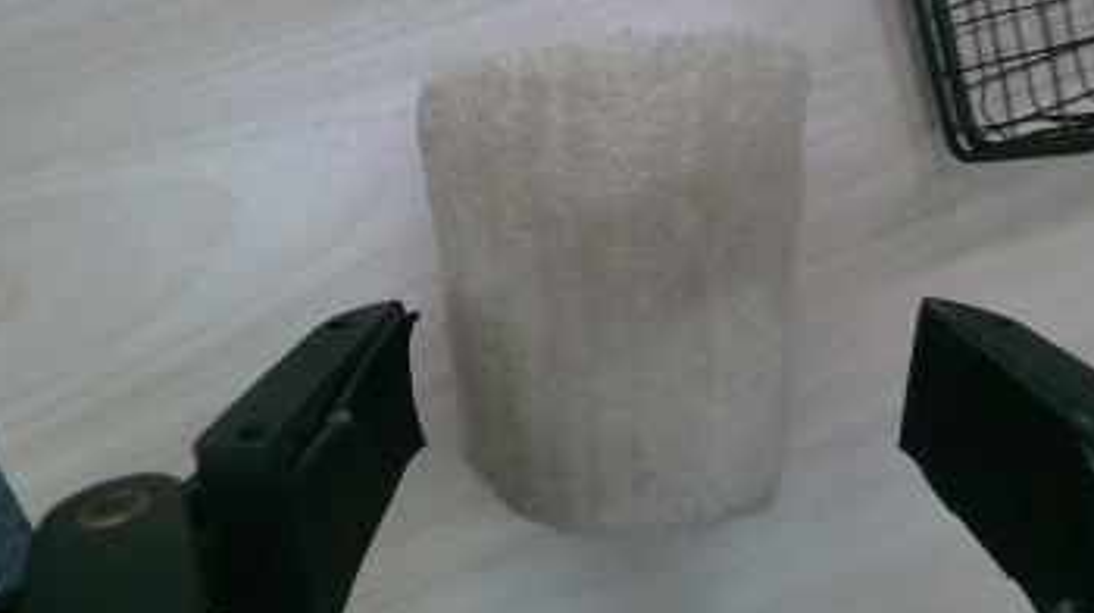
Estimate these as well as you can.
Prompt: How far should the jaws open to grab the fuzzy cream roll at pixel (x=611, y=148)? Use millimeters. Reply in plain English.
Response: Side to side, the width of the fuzzy cream roll at pixel (x=611, y=148) is about 56 millimeters.

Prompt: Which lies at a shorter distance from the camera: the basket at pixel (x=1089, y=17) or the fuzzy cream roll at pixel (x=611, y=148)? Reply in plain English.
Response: Comparing the basket at pixel (x=1089, y=17) and the fuzzy cream roll at pixel (x=611, y=148), the smaller distance from the camera belongs to the fuzzy cream roll.

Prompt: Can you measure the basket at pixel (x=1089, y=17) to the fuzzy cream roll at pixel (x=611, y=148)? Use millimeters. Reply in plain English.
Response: The actual distance between the basket at pixel (x=1089, y=17) and the fuzzy cream roll at pixel (x=611, y=148) is close to 141 millimeters.

